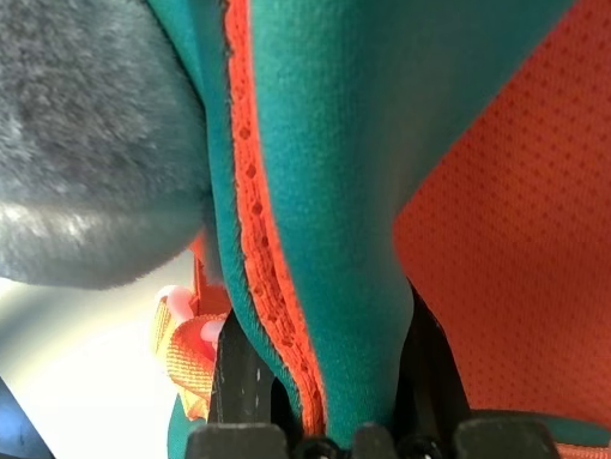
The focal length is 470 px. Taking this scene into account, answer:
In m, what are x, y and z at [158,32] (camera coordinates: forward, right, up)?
(0.063, -0.020, 0.027)

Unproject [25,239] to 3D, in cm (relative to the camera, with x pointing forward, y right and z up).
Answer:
(6.3, -3.9, -0.1)

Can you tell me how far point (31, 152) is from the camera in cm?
6.1

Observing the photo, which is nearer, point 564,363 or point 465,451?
point 465,451

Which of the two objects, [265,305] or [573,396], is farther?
[573,396]

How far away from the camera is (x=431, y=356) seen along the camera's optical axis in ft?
0.272

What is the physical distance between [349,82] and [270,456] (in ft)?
0.158

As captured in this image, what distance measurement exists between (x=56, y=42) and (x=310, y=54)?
0.036m

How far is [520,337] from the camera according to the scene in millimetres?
138

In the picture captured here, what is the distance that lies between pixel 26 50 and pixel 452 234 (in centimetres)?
11.0

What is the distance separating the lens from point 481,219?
0.427 feet

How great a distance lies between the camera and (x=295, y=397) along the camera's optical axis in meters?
0.075

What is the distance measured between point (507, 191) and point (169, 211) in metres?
0.094

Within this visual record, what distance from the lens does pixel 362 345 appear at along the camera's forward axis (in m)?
0.069

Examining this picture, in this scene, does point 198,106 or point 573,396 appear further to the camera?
point 573,396

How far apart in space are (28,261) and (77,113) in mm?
22

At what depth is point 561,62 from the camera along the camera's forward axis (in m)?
0.114

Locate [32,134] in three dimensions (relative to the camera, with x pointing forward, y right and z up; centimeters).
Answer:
(6.0, -3.6, 1.3)

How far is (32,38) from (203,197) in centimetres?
3.1

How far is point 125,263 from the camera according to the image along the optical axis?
0.228 ft

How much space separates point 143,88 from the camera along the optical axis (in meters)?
0.063
